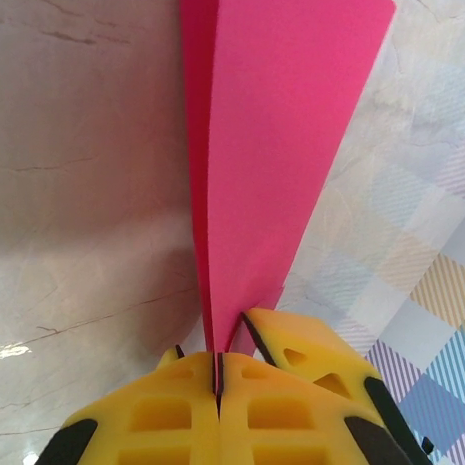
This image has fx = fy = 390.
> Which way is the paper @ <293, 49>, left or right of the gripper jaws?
right
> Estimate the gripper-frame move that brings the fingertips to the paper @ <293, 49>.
right 0.021 m, up 0.069 m and forward 0.050 m
